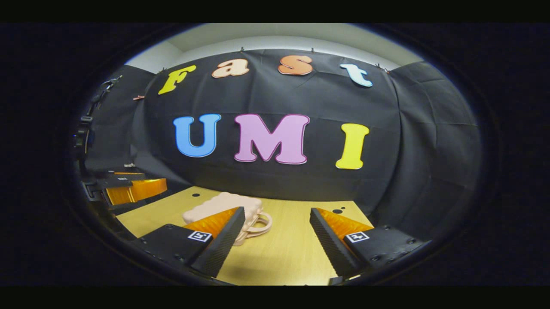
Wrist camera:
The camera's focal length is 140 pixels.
Query: How far are the spot at <320, 174> and the spot at <166, 128> from each other? Report lengths in cm.
Result: 97.3cm
Query: Out of the spot at <170, 221> and the spot at <166, 128>, which is closer in?
Result: the spot at <170, 221>
Query: Distance from the spot at <184, 108> to the spot at <170, 221>? Report lengths in cm.
Result: 69.6cm
Query: depth of the spot at <184, 108>
Report lengths in cm.
Result: 62.4cm
Query: How far does the spot at <374, 168> lie from the point of view of this shot? Report lengths in cm.
Result: 67.5cm
Query: So how far away from us is the spot at <320, 174> in this picture? Report lengths in cm.
Result: 69.9cm
Query: Give the depth of the spot at <343, 68> relative to the camera. Report lengths in cm.
Result: 60.5cm
